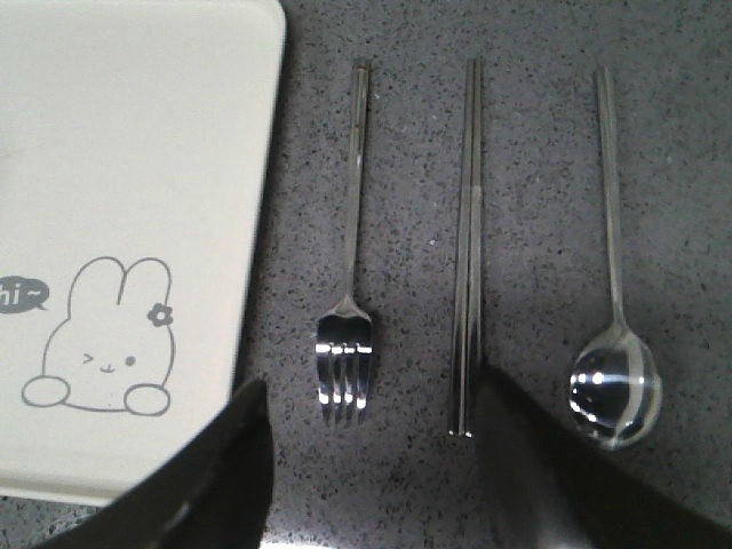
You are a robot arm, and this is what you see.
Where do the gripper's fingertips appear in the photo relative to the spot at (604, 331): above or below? Below.
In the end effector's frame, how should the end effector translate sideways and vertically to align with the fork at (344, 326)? Left: 1.2 centimetres, down: 4.3 centimetres.
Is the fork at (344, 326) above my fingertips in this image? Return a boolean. True.
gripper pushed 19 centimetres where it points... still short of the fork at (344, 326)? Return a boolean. False
